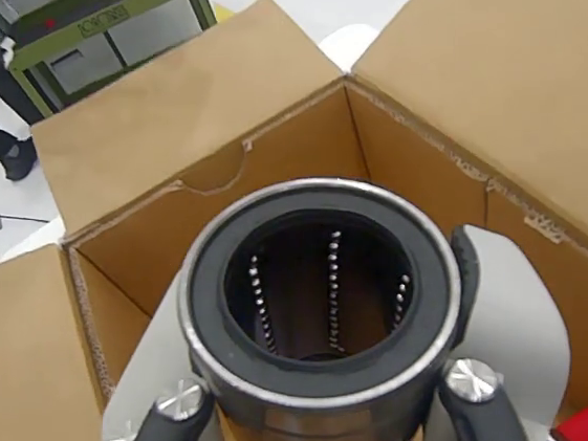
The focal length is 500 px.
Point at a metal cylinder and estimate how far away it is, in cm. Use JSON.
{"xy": [319, 310], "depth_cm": 12.5}
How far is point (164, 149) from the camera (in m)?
0.360
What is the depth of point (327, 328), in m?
0.131
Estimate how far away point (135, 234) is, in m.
0.354
